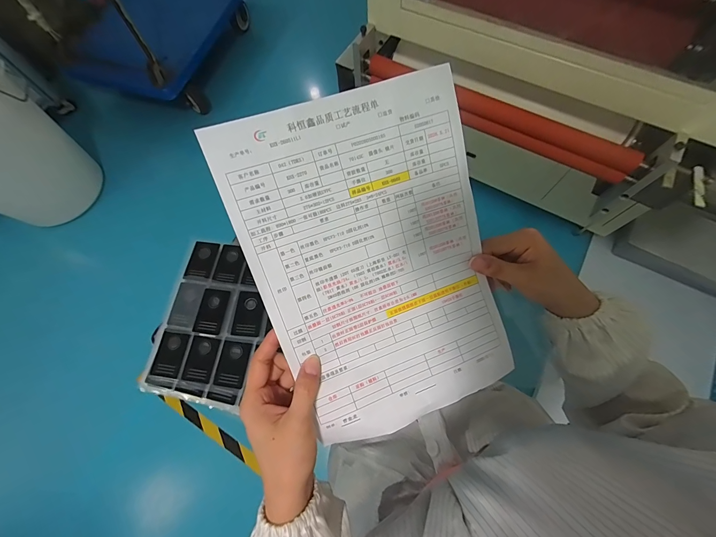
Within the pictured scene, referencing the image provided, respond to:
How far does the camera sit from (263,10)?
5.356 feet

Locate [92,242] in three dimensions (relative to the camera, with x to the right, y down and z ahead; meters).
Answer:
(-1.496, -0.146, 1.728)

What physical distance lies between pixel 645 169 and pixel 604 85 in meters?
0.125

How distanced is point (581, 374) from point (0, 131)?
1.772m

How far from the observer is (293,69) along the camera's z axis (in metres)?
1.878

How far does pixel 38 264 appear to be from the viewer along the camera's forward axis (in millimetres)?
1565

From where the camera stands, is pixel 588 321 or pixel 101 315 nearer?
pixel 588 321

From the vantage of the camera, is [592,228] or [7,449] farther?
[7,449]

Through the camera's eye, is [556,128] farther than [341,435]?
Yes

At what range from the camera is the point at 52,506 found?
1.248 metres

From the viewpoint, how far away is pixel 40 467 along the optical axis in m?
1.310

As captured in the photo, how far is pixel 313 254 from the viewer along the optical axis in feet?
0.868

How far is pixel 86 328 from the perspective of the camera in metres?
1.714

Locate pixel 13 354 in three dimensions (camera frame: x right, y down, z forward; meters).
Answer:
(-1.652, 0.412, 1.470)

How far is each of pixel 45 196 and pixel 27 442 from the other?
42.33 inches

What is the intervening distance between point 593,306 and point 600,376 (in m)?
0.071

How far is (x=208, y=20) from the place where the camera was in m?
1.407

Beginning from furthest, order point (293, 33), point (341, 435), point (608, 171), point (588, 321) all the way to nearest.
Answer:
point (293, 33), point (608, 171), point (588, 321), point (341, 435)

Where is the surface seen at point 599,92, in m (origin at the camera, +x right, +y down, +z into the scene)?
(0.303, -0.221, 0.384)

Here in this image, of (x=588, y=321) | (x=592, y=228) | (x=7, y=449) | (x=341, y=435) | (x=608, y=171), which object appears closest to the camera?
(x=341, y=435)

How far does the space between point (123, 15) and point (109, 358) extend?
1.657 m

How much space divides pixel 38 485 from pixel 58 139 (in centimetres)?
142.5

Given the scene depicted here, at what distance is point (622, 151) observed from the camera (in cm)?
40.4
